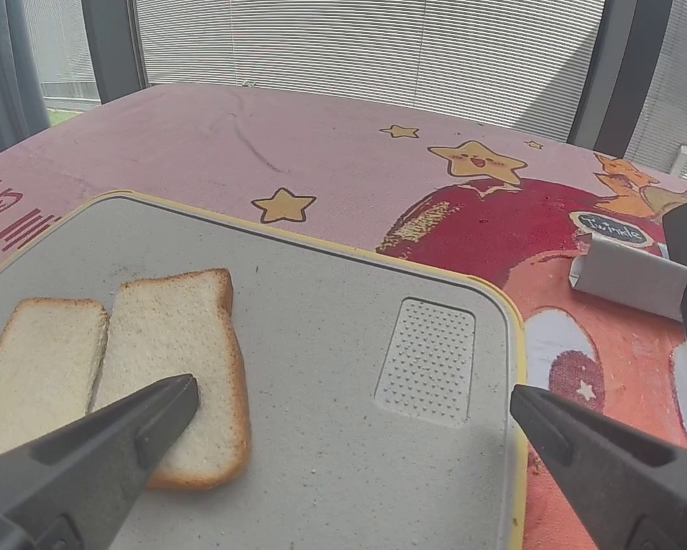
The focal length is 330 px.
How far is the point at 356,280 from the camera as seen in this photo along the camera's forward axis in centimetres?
14.6

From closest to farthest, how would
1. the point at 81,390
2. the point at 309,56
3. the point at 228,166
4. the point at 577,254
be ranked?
the point at 81,390 → the point at 577,254 → the point at 228,166 → the point at 309,56

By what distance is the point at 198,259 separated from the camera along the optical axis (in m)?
0.153

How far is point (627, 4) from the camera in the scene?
1.078ft

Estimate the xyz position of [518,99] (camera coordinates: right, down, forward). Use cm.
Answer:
(39.3, -38.3, 62.2)

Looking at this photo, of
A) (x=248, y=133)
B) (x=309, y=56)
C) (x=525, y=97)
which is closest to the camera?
(x=248, y=133)

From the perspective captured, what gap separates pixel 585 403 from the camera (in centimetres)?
10.5

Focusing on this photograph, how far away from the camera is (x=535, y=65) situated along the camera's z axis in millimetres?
556

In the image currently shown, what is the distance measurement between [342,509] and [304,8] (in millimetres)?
921

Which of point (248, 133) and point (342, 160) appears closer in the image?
point (342, 160)

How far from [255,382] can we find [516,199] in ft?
0.644

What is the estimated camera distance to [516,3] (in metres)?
0.488

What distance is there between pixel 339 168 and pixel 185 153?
0.423 ft

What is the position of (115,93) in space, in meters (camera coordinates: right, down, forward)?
(-0.809, -0.605, 0.924)

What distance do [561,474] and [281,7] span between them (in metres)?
0.969

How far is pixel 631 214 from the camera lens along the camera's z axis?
0.198 meters

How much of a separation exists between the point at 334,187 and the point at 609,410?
0.186 m

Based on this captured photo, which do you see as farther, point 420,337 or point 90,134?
point 90,134

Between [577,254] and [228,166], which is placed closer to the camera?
[577,254]

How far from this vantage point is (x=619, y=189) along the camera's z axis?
0.742ft

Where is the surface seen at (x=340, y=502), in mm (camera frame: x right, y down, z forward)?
(-1, 63, 84)

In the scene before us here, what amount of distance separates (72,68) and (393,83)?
4.920ft

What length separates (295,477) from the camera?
0.089m
